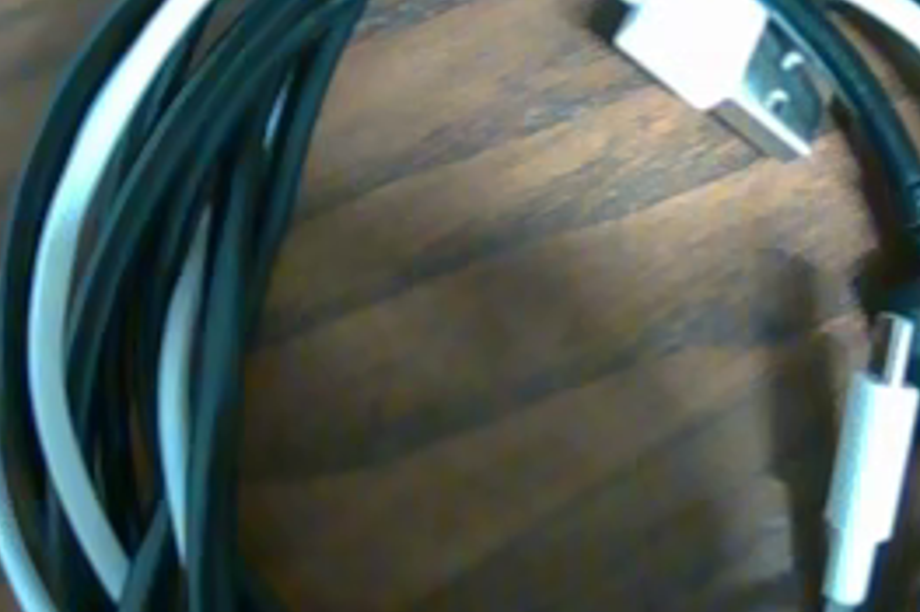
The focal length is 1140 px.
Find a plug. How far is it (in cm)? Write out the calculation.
Pixel: (704, 36)
Endpoints: (696, 105), (769, 12)
Span in the image = sqrt((769 - 696)**2 + (105 - 12)**2) = 118 px
Real span ~ 1.3 cm
Distance from the camera = focal length * real span / span in the image = 1140 * 1.3 / 118 = 12.6 cm
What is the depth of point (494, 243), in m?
0.133
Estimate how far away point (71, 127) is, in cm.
11.6
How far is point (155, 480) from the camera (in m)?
0.109
